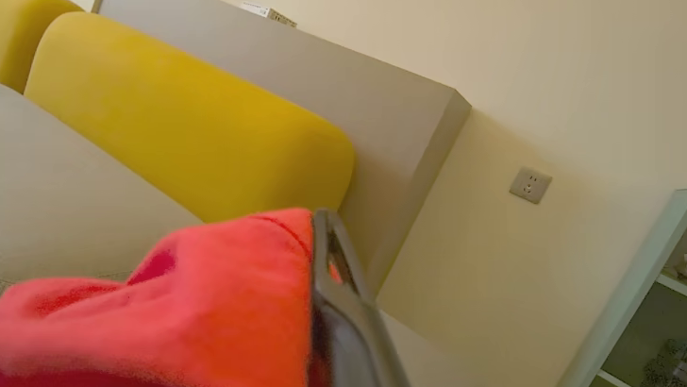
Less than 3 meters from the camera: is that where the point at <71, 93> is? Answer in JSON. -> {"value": true}
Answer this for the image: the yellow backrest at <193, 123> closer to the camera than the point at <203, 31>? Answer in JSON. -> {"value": true}
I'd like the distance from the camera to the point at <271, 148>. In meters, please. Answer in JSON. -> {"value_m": 1.03}
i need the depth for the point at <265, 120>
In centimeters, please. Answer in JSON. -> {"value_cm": 106}
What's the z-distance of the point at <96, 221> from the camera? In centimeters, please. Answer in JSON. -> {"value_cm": 80}
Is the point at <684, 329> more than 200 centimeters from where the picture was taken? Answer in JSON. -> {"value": false}
